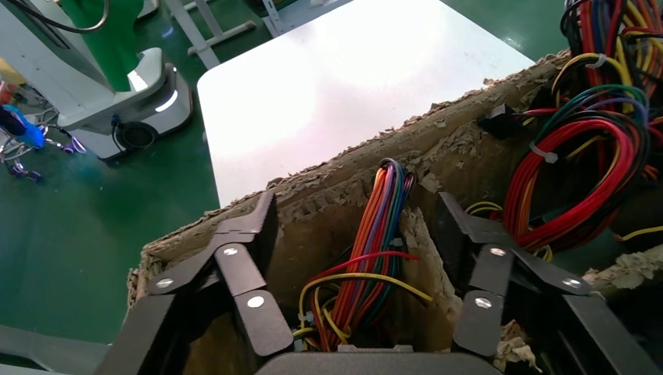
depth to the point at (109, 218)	64 inches.
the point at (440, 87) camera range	24 inches.
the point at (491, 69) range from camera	23 inches.
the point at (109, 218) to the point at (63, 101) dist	23 inches.
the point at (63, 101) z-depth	62 inches.
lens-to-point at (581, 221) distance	6 inches.
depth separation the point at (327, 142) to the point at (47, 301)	33 inches.
